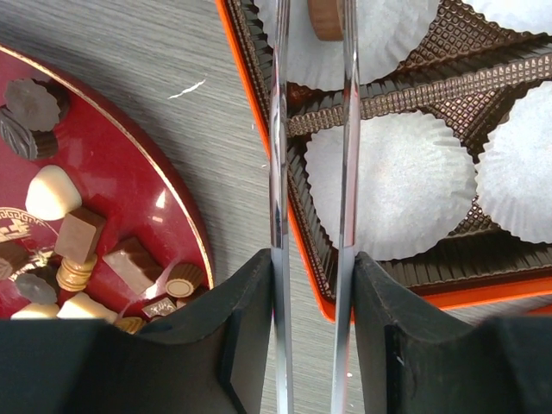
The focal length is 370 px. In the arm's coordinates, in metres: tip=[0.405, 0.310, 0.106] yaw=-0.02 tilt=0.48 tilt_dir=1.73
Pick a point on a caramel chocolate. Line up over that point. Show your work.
Caramel chocolate: pixel (4, 258)
Where the gripper would land: (323, 199)
Gap right in the picture: about -0.225 m
Gap up in the picture: about -0.057 m
Picture right, in the arm's axes = (cos(yaw), sin(yaw)) = (cos(-0.02), sin(-0.02)) = (1.000, -0.020)
Picture up, in the arm's axes = (-sin(yaw), cos(yaw)) = (0.020, 1.000)
Move = gap right * picture right + gap up * picture up = -0.225 * (1.000, -0.020) + (-0.057) * (0.020, 1.000) = (-0.226, -0.053) m
Target = tip + move = (0.405, 0.310) + (-0.226, -0.053) = (0.179, 0.257) m
Length of the move = sqrt((-0.226)^2 + (-0.053)^2) = 0.232 m
Lined up before the move (within 0.02 m)? 0.232 >= 0.02, so no
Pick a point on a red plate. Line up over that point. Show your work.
Red plate: pixel (123, 176)
Where the gripper would land: (323, 199)
Gap right in the picture: about -0.130 m
Gap up in the picture: about 0.003 m
Picture right, in the arm's axes = (cos(yaw), sin(yaw)) = (cos(-0.02), sin(-0.02)) = (1.000, -0.020)
Picture up, in the arm's axes = (-sin(yaw), cos(yaw)) = (0.020, 1.000)
Move = gap right * picture right + gap up * picture up = -0.130 * (1.000, -0.020) + 0.003 * (0.020, 1.000) = (-0.130, 0.006) m
Target = tip + move = (0.405, 0.310) + (-0.130, 0.006) = (0.275, 0.316) m
Length of the move = sqrt((-0.130)^2 + 0.006^2) = 0.130 m
Lined up before the move (within 0.02 m)? 0.130 >= 0.02, so no
